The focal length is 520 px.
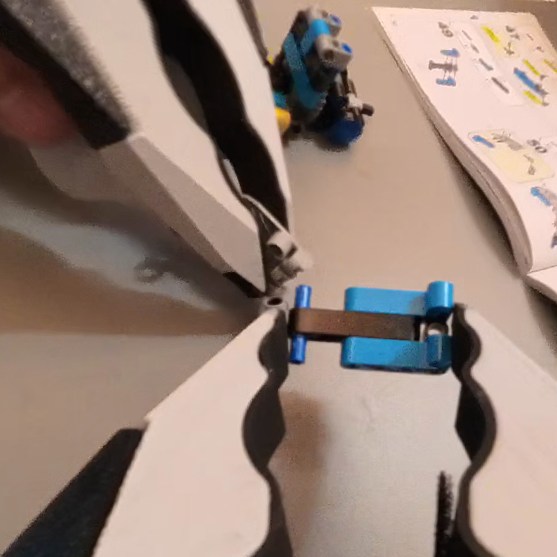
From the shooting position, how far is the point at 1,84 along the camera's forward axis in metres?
0.155

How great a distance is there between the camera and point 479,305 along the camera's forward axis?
225mm

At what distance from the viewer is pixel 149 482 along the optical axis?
82mm

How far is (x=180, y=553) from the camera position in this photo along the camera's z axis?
0.068 meters

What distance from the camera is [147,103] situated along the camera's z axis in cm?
14.8

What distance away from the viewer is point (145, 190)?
0.156m
